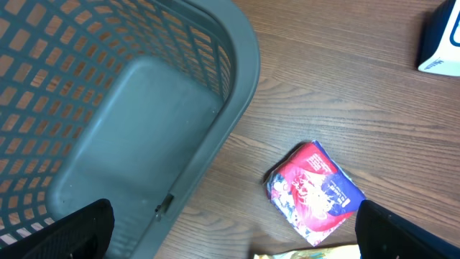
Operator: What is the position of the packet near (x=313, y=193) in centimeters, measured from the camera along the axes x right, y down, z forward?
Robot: (13.4, 10.3, 37.7)
